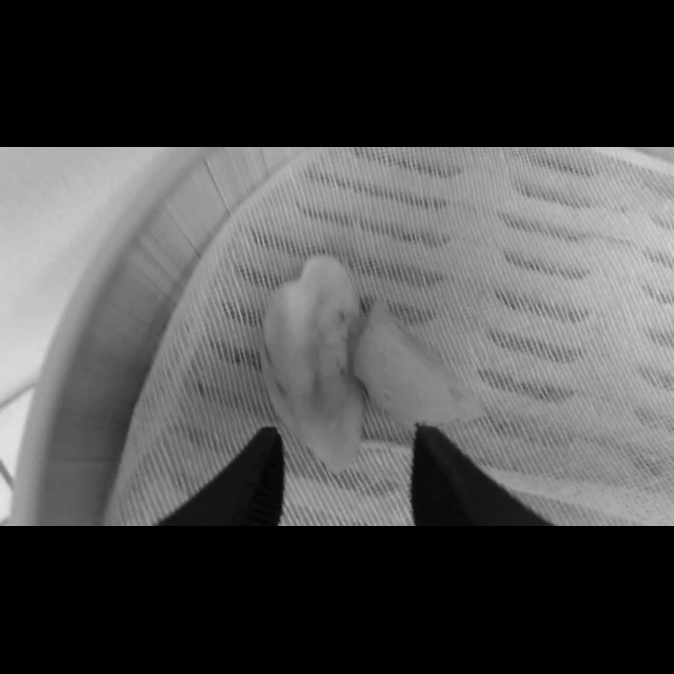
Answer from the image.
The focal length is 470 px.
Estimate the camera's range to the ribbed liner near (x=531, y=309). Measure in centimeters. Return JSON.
{"value_cm": 15.5}
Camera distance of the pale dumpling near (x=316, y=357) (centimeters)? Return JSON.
{"value_cm": 14.4}
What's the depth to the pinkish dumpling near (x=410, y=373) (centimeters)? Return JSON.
{"value_cm": 14.4}
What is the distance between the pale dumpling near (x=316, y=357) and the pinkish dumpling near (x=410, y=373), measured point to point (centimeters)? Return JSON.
{"value_cm": 2.9}
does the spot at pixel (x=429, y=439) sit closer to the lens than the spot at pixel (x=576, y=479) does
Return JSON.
{"value": true}
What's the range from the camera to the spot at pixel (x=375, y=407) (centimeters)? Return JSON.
{"value_cm": 14.4}
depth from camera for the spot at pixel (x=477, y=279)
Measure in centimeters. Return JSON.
{"value_cm": 15.6}
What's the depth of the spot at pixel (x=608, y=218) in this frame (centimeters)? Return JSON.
{"value_cm": 16.4}
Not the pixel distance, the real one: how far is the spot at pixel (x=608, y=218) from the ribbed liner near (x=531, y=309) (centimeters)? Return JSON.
{"value_cm": 4.5}
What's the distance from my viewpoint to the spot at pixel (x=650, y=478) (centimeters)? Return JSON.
{"value_cm": 14.2}
